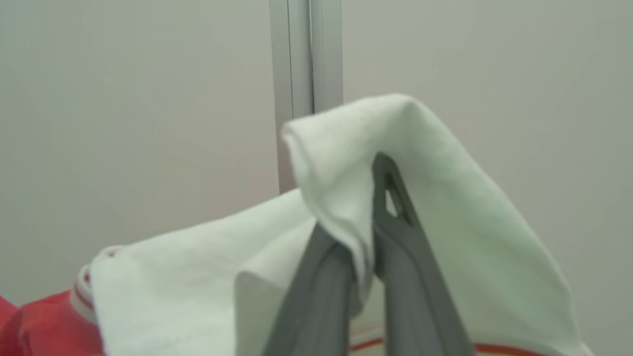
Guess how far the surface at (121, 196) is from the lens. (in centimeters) about 46.2 cm
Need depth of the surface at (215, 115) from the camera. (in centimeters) about 41.4 cm
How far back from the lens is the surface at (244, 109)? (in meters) about 0.406 m
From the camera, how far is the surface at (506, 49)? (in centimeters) about 32.1 cm
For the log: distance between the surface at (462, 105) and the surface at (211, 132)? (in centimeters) about 25.7 cm
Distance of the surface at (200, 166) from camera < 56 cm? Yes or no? yes
